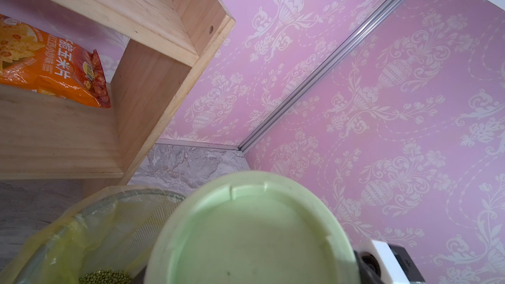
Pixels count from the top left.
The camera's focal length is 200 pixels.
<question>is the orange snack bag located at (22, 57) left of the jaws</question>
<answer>Yes</answer>
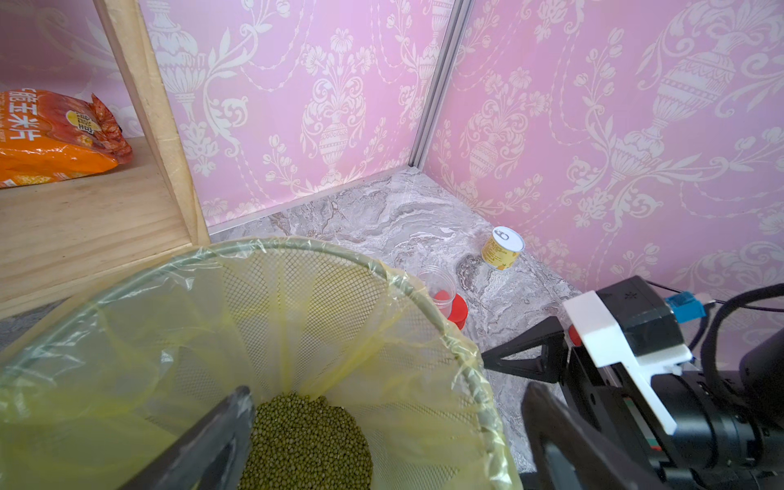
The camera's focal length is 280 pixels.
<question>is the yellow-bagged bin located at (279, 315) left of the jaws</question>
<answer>Yes</answer>
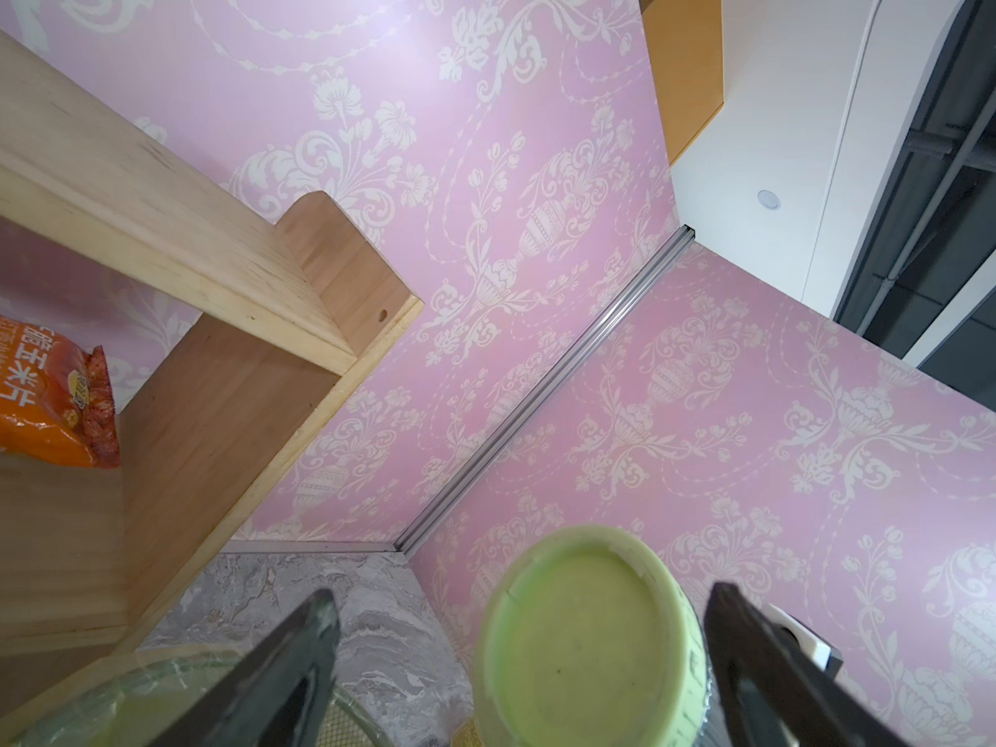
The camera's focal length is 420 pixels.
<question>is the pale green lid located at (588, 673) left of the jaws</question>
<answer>No</answer>
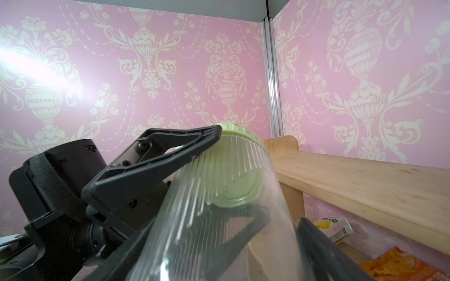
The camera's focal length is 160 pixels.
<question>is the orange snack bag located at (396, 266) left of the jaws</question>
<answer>No</answer>
